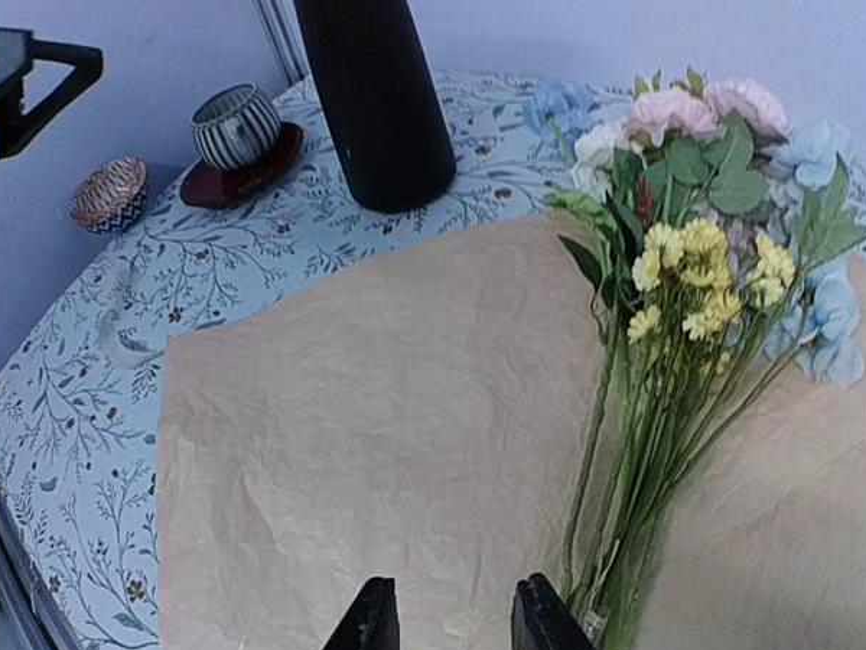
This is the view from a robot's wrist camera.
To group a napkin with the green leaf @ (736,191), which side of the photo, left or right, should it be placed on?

right

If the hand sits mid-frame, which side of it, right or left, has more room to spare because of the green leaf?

left

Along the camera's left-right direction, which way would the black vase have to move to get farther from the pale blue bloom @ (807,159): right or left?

left

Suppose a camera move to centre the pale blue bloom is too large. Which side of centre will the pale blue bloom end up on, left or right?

left

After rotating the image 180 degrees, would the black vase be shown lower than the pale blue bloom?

yes

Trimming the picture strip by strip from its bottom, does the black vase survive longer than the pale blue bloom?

yes

